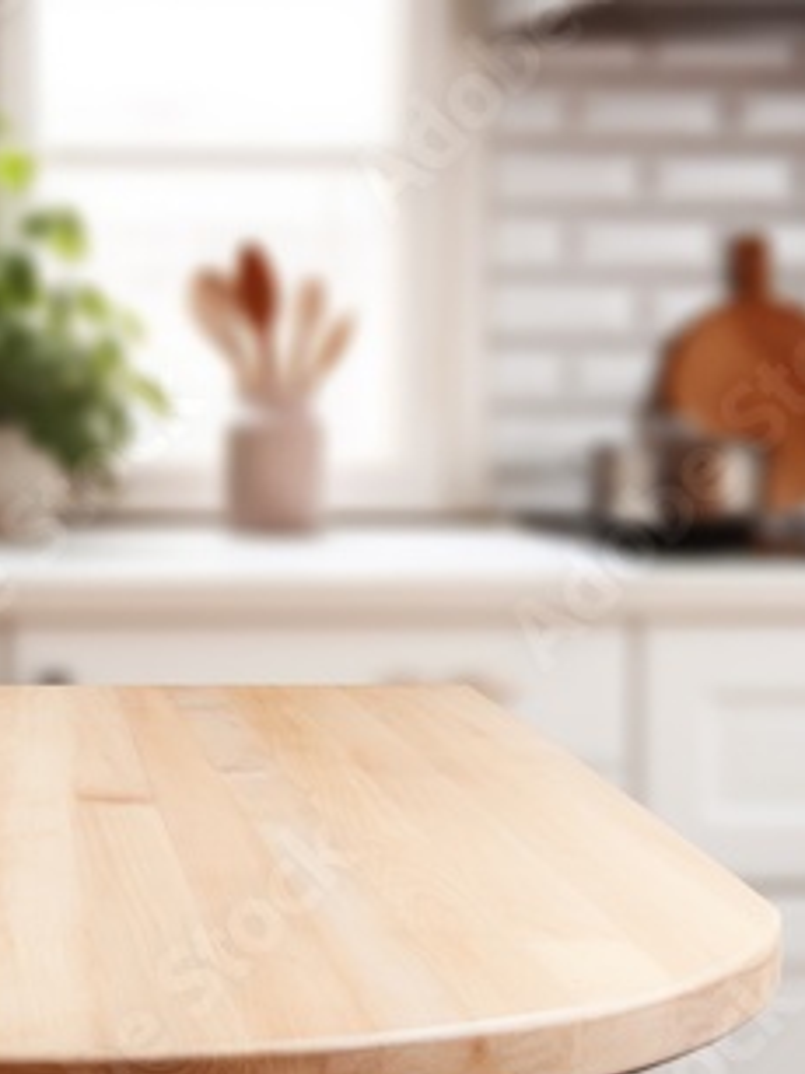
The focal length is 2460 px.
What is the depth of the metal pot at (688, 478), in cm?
309.4
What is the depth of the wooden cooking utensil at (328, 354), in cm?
332.4
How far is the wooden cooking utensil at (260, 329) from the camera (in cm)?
332.6
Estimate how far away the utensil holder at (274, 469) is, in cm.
331.4
